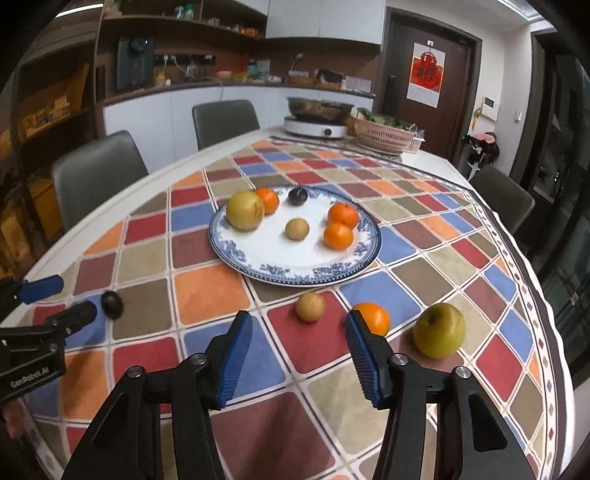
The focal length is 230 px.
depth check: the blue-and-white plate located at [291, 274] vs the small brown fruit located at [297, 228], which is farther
The small brown fruit
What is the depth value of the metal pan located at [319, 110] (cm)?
67.0 cm
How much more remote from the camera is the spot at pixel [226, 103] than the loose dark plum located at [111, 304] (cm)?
64.9 cm
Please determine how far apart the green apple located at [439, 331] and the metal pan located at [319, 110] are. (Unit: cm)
76.4 cm
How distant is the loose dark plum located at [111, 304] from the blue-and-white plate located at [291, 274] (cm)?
18.3 cm
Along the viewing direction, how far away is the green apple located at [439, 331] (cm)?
14.9 cm
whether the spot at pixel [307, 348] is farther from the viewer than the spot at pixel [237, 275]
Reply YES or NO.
NO
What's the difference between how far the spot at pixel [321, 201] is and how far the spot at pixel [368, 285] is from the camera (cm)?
11.7 cm
